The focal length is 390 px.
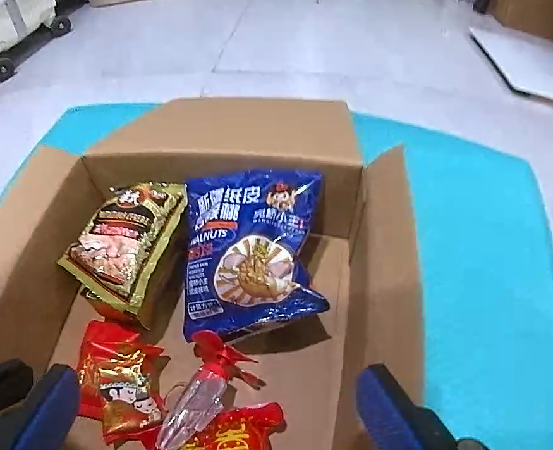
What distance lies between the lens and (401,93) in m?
0.52

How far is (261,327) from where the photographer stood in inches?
9.78

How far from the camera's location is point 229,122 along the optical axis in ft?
1.12

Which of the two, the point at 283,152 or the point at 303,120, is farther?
the point at 303,120

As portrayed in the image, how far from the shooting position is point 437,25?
72.1 centimetres

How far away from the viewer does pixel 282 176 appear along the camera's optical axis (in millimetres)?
276

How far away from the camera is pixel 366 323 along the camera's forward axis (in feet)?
0.66

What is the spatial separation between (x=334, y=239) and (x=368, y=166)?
0.284 ft

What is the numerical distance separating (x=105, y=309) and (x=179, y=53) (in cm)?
51.1

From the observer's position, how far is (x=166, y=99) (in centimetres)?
51.5

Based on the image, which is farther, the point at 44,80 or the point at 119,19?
the point at 119,19

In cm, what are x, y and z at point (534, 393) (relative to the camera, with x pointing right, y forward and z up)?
(21.3, 23.9, -12.5)

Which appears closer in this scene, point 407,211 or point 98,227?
point 407,211

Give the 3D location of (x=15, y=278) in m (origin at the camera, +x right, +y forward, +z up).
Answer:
(-0.179, 0.221, -0.034)

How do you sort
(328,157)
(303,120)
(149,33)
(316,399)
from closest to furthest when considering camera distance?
(316,399) < (328,157) < (303,120) < (149,33)

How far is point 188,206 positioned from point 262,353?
12.3 cm

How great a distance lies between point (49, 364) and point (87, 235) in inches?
4.41

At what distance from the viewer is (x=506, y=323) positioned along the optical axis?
27.9 centimetres

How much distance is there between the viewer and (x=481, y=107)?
503mm

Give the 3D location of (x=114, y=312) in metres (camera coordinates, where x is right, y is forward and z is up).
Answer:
(-0.119, 0.263, -0.064)

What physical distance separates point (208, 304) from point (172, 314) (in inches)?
2.45

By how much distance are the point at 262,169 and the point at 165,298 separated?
0.13 m

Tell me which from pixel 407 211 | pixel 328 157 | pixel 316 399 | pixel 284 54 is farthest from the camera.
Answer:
pixel 284 54
